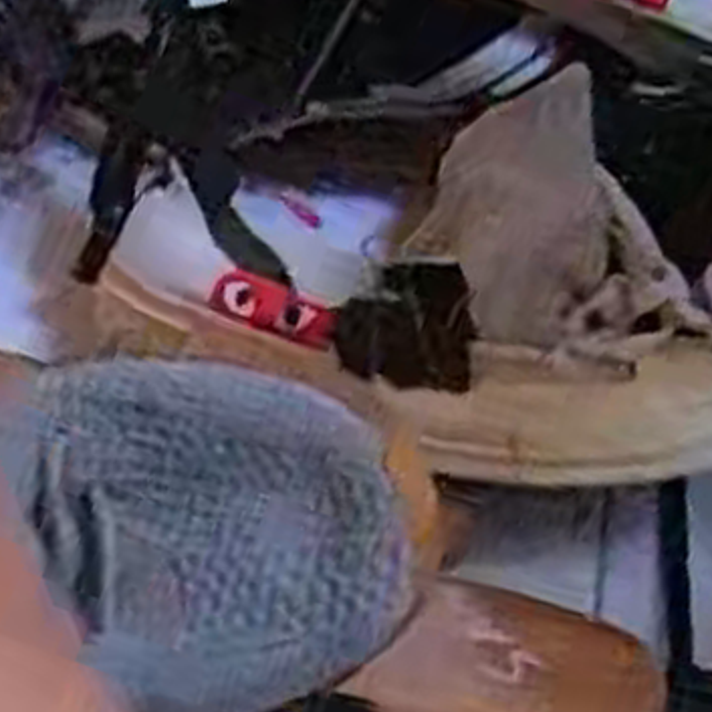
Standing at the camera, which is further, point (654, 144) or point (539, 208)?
point (654, 144)

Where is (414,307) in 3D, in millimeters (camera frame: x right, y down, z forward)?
(21, -17, 577)

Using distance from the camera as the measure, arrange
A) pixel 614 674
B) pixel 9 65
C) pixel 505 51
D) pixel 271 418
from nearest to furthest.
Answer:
pixel 271 418 → pixel 614 674 → pixel 505 51 → pixel 9 65

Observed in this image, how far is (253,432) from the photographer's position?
0.445 m

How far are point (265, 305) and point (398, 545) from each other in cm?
17.4

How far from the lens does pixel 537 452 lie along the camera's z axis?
55.8 cm

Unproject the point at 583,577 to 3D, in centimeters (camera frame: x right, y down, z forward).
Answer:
(8.1, 7.9, 58.6)

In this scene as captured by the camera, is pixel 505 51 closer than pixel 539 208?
No

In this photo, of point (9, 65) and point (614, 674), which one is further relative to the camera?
point (9, 65)

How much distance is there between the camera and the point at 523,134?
1.774 ft

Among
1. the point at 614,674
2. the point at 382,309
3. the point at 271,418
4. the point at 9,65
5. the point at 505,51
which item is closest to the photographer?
the point at 271,418

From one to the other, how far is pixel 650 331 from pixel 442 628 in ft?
0.434

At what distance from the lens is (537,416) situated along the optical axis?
555mm

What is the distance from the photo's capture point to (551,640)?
0.533 meters

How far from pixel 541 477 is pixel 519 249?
0.263 ft

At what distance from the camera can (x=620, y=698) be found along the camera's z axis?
52.4 cm

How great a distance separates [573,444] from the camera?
55.5 cm

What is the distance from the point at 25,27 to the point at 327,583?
0.436 metres

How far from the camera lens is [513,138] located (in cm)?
53.8

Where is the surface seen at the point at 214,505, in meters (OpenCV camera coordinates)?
(-0.039, 0.041, 0.447)

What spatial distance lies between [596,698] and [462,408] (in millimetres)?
107

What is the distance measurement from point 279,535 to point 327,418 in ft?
0.114

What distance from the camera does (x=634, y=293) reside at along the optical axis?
580 mm
